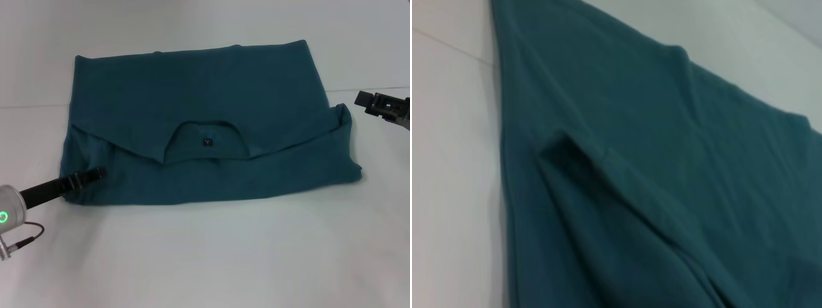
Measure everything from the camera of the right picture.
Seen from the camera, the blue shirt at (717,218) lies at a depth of 35 centimeters.
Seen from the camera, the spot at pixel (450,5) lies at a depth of 34 centimeters.
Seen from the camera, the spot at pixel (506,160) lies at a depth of 27 centimeters.
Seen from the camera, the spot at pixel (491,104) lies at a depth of 30 centimeters.
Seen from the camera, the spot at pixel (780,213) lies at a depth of 41 centimeters.
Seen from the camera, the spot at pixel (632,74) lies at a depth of 43 centimeters.
